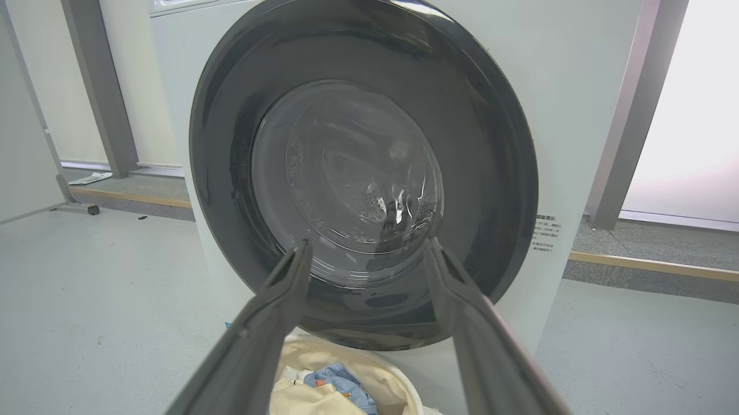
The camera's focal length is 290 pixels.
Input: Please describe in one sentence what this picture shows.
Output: A two-fingered gripper is positioned in front of a front-loading washing machine, with a container of fabric items below it.
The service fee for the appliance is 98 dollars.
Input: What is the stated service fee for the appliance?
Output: 98 dollars
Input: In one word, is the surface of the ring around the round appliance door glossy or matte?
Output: Glossy
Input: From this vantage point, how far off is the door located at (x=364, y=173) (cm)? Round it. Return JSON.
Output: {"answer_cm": 41}
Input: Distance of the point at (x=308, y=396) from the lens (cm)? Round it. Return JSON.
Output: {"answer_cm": 39}
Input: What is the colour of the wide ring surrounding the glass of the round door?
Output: The ring is black.
